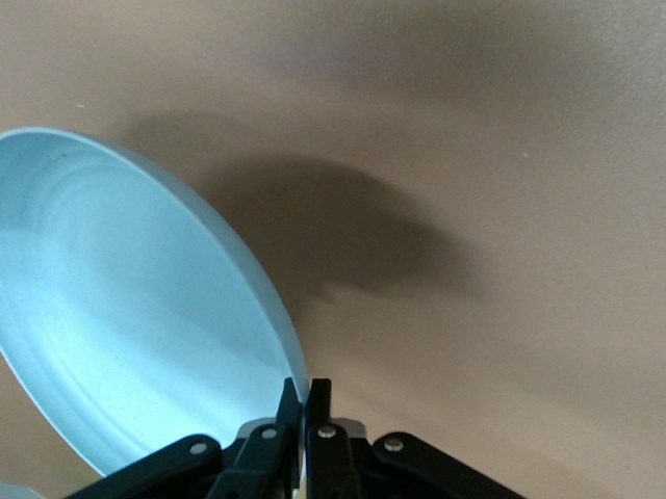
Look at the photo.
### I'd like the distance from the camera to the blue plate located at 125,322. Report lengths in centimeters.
20.2cm

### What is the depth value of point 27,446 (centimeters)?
53.4cm

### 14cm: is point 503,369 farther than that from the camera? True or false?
true

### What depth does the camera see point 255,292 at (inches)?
5.4in

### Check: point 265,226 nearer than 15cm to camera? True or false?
false

